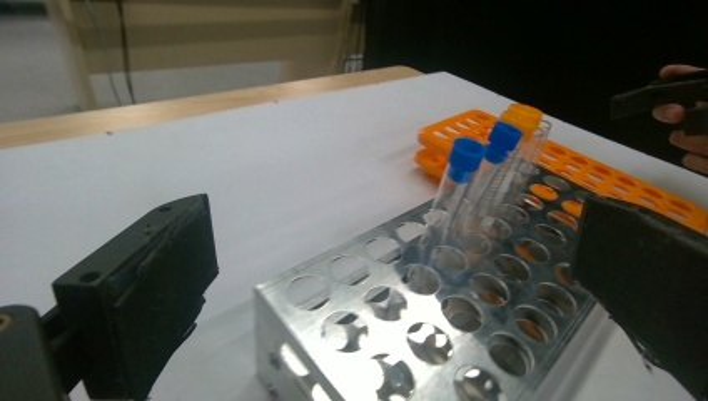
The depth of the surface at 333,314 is 0.15 m.
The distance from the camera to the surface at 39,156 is 0.32 m.
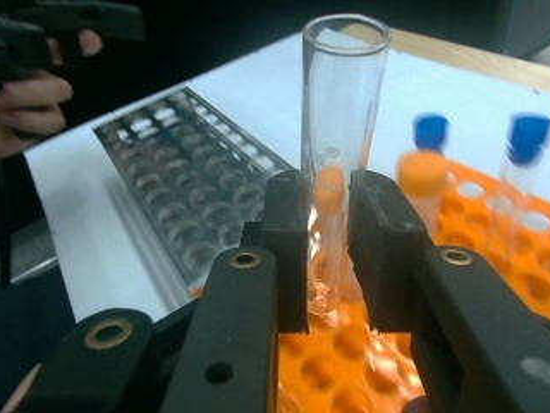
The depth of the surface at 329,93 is 0.07 m.
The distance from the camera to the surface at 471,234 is 0.22 m.
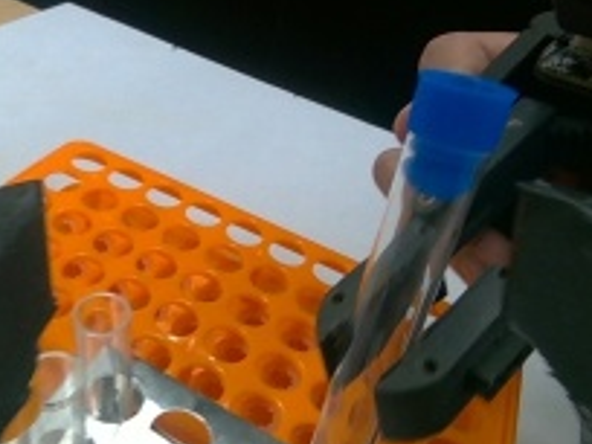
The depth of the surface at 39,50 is 0.50 m.
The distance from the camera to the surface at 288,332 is 0.26 m.
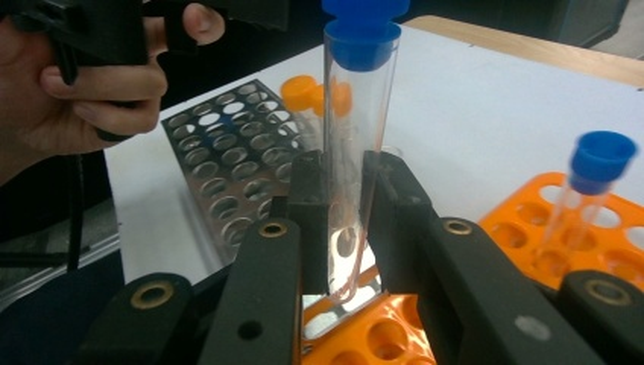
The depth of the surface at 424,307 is 0.08 m.
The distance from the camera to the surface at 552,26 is 1.31 m.
